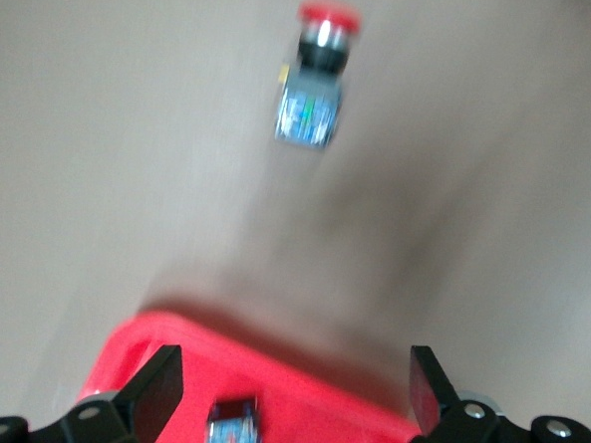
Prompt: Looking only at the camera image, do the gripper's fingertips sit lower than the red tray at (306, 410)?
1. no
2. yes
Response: 1.

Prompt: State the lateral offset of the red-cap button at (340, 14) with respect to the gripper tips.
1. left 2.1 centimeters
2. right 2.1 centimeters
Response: 2.

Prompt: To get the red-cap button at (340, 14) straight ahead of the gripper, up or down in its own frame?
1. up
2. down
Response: 1.

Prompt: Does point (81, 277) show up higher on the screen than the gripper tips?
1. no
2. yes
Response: 2.

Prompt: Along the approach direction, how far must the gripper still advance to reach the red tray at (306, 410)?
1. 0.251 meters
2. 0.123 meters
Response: 2.

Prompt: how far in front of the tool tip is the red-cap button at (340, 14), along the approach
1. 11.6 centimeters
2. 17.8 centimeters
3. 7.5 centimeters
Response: 3.

